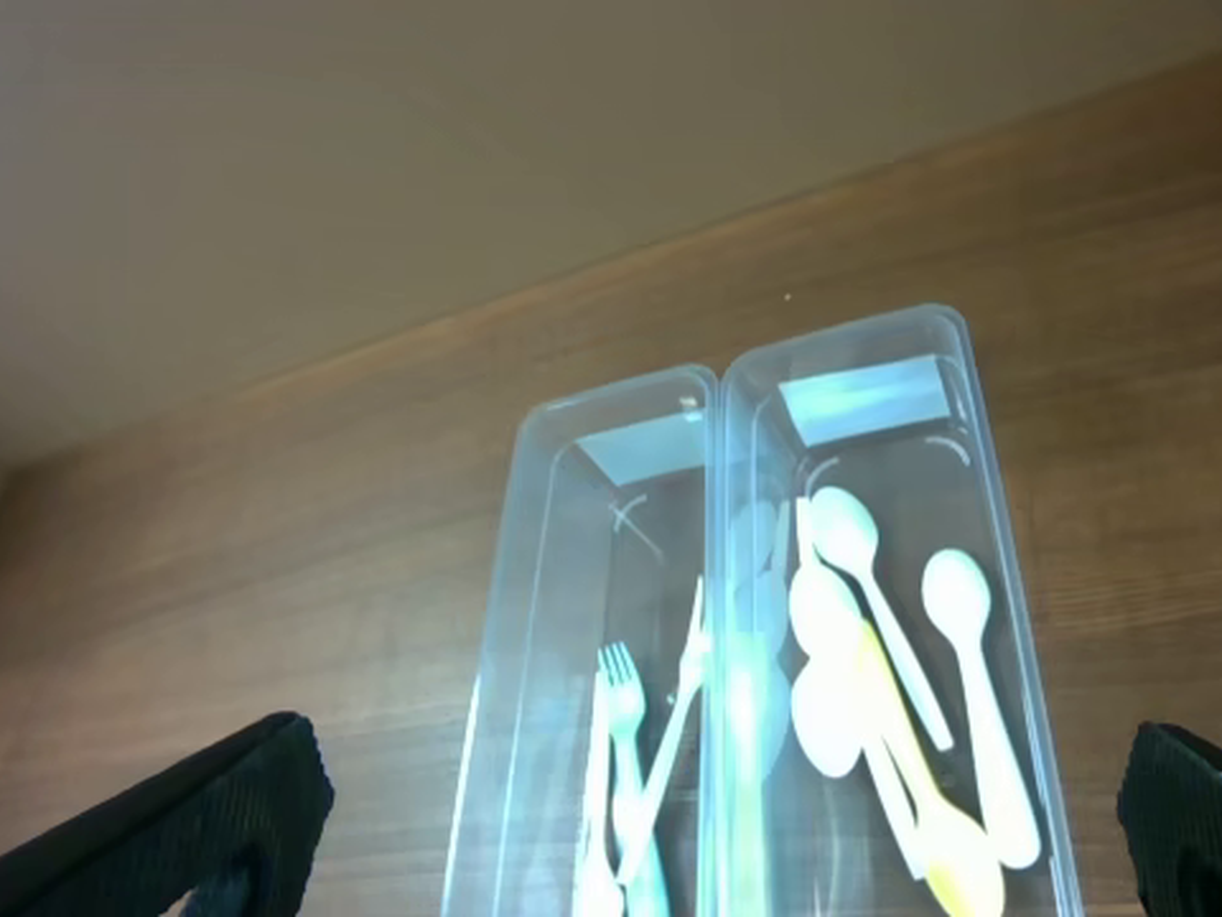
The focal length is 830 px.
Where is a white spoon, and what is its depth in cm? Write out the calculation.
Pixel: (953, 576)
Endpoints: (947, 551), (1012, 868)
Span in the image = sqrt((1012 - 947)^2 + (868 - 551)^2) = 324 px
True span ≈ 15.5 cm
Depth = focal length * true span / span in the image = 830 * 15.5 / 324 = 39.7 cm
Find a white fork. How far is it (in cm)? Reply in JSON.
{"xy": [625, 696], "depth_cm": 48.3}
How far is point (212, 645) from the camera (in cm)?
65.9
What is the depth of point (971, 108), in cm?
59.8
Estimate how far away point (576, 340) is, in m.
0.674
